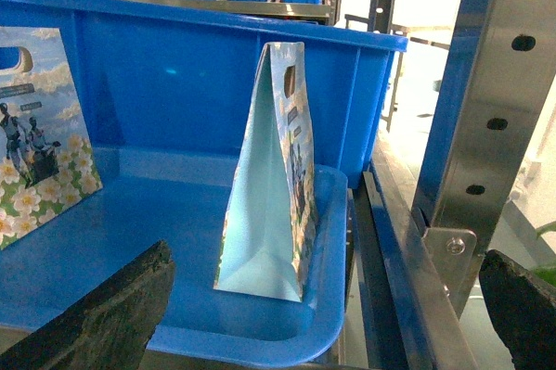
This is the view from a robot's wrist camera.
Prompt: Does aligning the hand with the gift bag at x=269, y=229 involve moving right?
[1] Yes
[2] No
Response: 2

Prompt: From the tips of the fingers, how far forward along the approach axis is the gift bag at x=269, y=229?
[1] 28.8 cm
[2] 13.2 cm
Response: 2

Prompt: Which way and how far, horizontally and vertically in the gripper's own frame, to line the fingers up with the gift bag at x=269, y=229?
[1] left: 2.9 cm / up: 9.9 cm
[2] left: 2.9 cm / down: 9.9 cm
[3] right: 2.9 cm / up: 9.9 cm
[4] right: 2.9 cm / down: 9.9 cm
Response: 2

